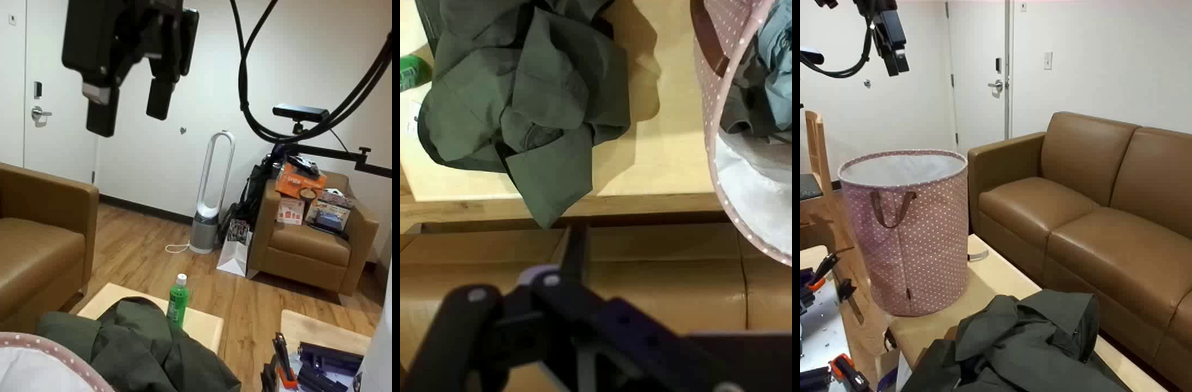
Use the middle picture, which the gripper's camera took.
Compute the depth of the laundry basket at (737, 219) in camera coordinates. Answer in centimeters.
43.8
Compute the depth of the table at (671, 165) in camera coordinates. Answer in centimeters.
92.8
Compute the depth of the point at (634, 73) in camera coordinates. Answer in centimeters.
85.1
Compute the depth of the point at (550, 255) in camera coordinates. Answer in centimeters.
135.7
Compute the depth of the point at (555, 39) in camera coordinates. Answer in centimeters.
72.0
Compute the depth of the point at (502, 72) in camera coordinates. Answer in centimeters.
73.4
